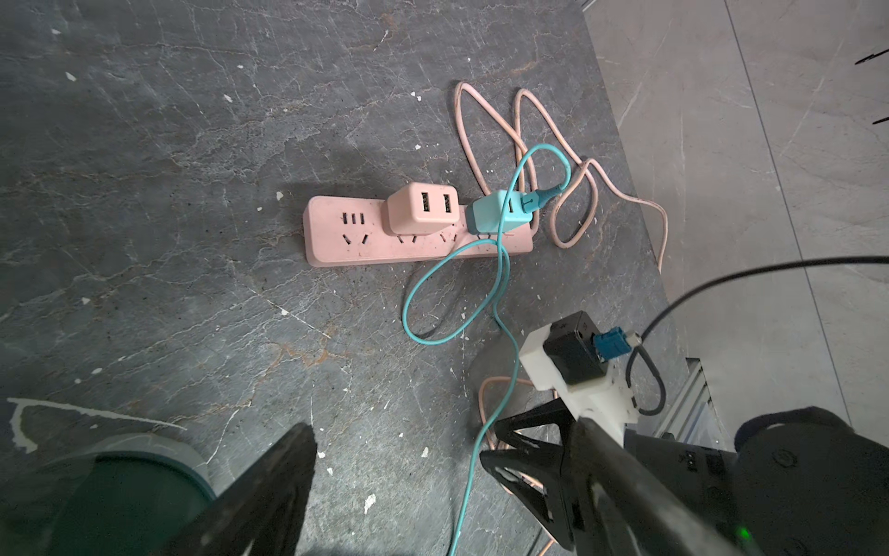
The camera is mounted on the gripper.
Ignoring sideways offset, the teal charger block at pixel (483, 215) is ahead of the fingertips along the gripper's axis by 7.7 in.
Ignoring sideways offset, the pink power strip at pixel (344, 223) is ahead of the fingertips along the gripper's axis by 5.7 in.
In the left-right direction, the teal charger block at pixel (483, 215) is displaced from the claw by 1.4 in right.
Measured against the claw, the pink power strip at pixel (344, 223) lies left.
